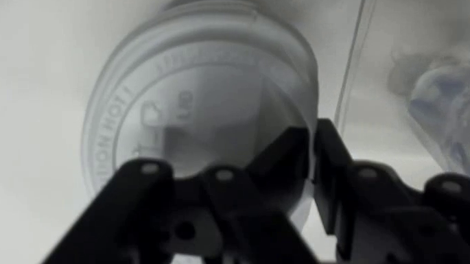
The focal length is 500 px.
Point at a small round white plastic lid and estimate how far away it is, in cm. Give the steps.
Position in the image: (206, 86)
Edges: (87, 109), (315, 66)
Apparent span = √((315 - 87)² + (109 - 66)²) = 232 px
Real span ≈ 7.8 cm
Distance from the camera = focal length · real span / apparent span = 500 · 7.8 / 232 = 16.8 cm
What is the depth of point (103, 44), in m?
0.21
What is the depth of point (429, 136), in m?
0.20
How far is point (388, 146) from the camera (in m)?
0.23
